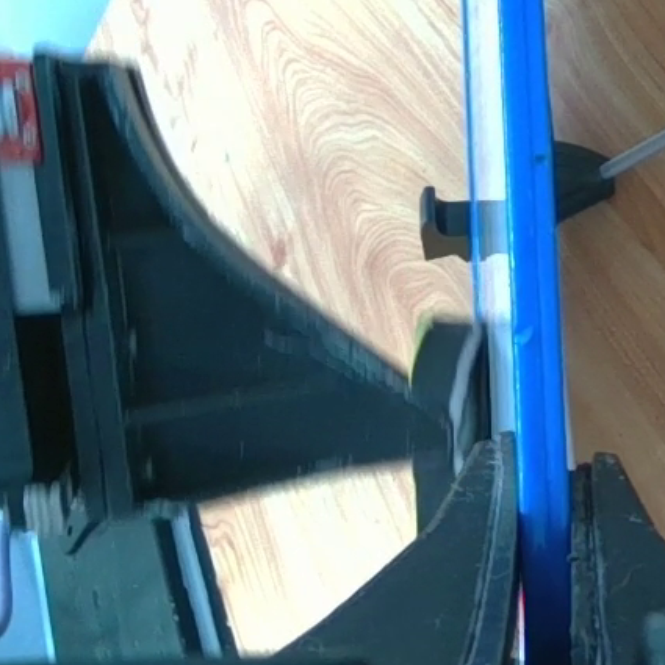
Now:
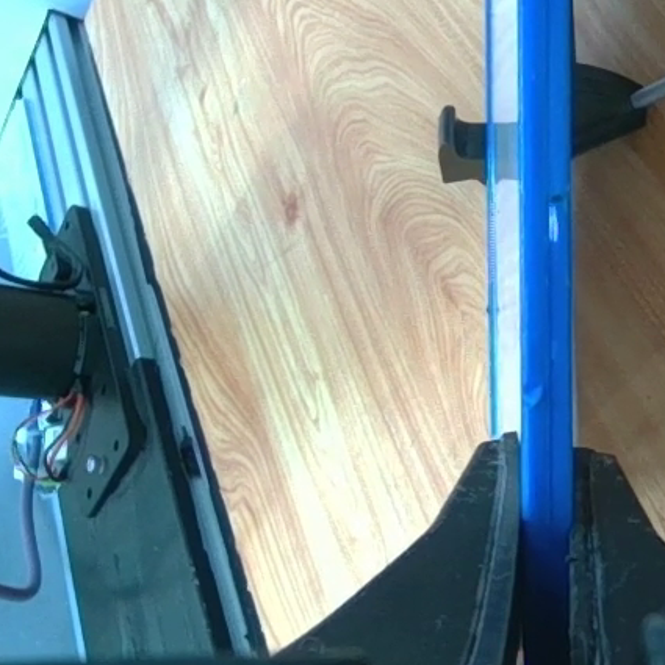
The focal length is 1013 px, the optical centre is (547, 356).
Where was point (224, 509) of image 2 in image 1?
[206, 546]
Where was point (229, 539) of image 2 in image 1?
[210, 575]
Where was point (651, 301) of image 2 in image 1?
[624, 344]
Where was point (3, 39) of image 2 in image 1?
out of view
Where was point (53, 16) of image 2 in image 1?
hidden
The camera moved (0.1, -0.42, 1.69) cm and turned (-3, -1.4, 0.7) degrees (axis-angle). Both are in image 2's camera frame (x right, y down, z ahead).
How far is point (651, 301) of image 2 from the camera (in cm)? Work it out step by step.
In image 1: (624, 344)
Lens distortion: small
With the camera's turn undone = (624, 344) rotated by (3, 1.4, -0.7) degrees = (649, 290)
Disparity in y = 290 - 301 = -11 px
Pixels from centre = 290 - 356 = -66 px
Depth = (focal length × move down - pixels from centre × move ahead) / disparity = (1013 × (-0.42) - (-66) × 1.69) / (-11) = (-425.46 - (-111.54)) / (-11) = -313.92 / (-11) = 28.5 cm
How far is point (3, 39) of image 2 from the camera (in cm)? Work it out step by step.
In image 1: out of view, so can't triangulate
Depth ≈ 73.5 cm
